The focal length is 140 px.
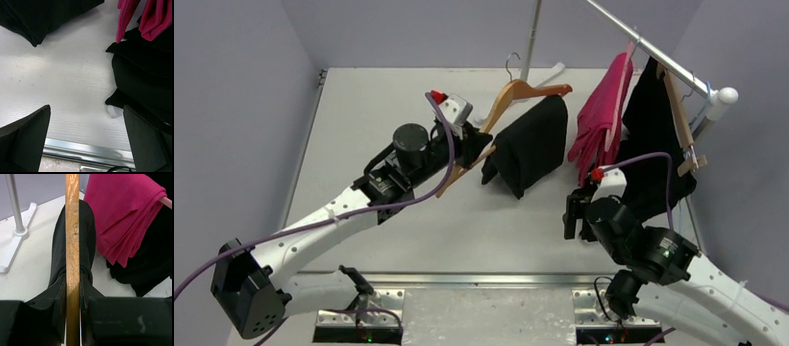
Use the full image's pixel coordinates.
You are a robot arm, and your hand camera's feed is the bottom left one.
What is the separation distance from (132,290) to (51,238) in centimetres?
37.0

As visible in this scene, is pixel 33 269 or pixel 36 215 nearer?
pixel 33 269

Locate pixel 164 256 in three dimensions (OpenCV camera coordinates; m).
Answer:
(0.214, -0.008, 0.390)

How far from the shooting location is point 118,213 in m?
0.345

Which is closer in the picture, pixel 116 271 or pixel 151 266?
pixel 151 266

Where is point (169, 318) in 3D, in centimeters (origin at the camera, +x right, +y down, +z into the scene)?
(1.9, 1.3, 3.2)

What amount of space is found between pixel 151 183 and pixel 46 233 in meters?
0.423

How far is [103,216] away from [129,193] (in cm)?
9.9

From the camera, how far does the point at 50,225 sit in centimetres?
61.3

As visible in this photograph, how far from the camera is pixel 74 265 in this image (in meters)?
0.113

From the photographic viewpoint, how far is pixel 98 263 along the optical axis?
21.36 inches

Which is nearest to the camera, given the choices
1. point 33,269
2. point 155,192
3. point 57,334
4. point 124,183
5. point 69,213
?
point 57,334

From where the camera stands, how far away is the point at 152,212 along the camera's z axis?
310 millimetres

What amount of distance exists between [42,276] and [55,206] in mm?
399

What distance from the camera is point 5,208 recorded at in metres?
0.552

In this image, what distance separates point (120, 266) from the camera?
501 mm

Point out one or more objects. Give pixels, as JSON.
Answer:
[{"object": "trousers", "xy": [59, 253]}]

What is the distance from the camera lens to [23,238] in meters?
0.529
